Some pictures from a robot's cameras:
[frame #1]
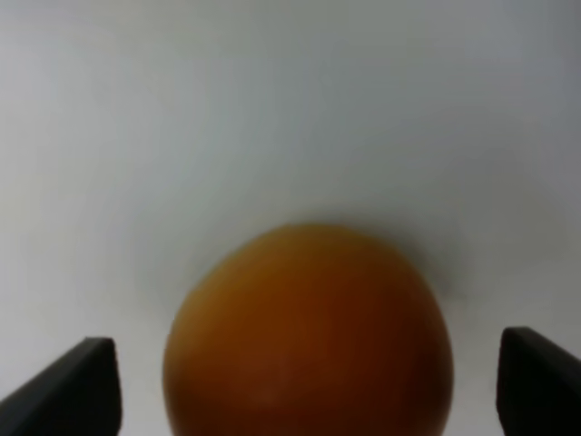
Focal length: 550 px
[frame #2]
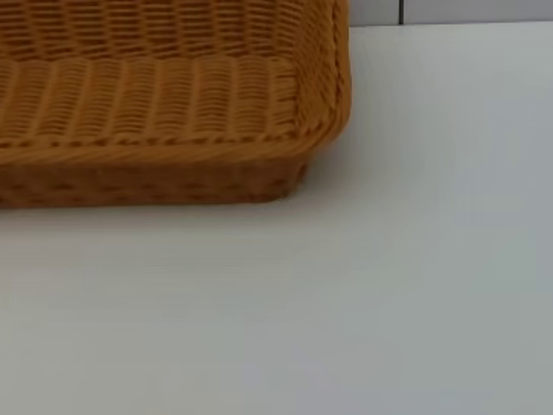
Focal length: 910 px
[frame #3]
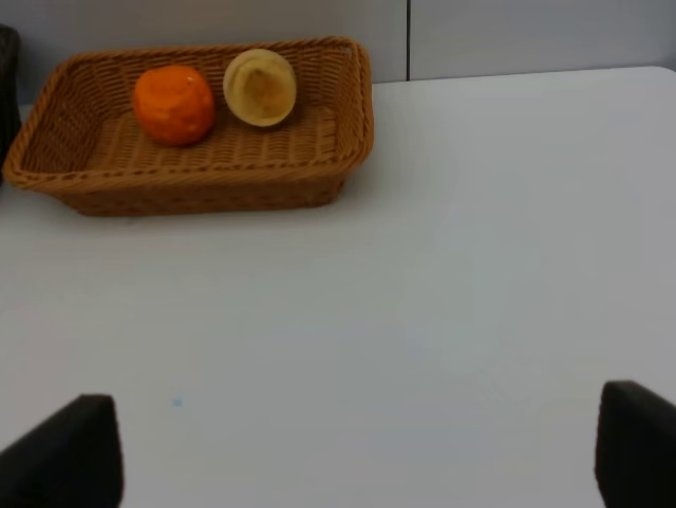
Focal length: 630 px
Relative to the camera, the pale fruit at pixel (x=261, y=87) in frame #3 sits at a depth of 56.2 cm.
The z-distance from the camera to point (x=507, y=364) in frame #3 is 41.7 cm.
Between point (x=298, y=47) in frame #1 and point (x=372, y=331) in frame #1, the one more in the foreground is point (x=372, y=331) in frame #1.
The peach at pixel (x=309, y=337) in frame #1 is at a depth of 10.3 cm.
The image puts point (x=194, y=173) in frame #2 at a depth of 51.3 cm.
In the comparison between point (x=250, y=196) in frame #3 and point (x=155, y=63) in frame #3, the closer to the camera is point (x=250, y=196) in frame #3.
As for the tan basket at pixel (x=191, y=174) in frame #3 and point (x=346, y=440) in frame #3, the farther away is the tan basket at pixel (x=191, y=174) in frame #3.
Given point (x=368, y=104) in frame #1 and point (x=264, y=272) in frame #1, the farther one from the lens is point (x=368, y=104) in frame #1.
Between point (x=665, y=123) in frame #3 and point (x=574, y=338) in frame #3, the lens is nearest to point (x=574, y=338) in frame #3.
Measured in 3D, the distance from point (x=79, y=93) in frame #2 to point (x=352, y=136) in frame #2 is 18.1 cm.
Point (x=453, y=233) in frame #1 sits 14.4 cm from the camera.
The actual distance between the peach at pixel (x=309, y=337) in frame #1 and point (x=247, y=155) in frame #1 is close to 5.2 cm.
